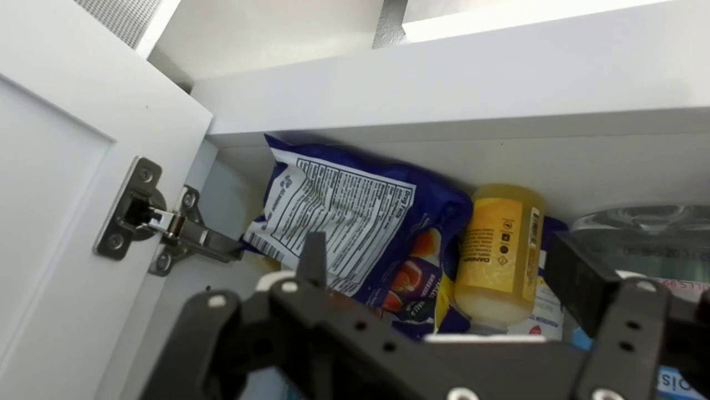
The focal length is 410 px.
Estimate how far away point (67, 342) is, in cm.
22.7
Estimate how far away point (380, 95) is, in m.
0.240
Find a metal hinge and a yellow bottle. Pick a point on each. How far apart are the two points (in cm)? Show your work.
Metal hinge: pixel (139, 220), depth ≈ 26.2 cm
Yellow bottle: pixel (496, 276), depth ≈ 23.7 cm
Gap in the image plane ≈ 22.4 cm
Depth gap = 26.2 - 23.7 = 2.5 cm
Total distance = √(gap in the image plane² + depth gap²) = √(22.4² + 2.5²) = 22.5 cm
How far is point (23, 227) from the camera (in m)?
0.210
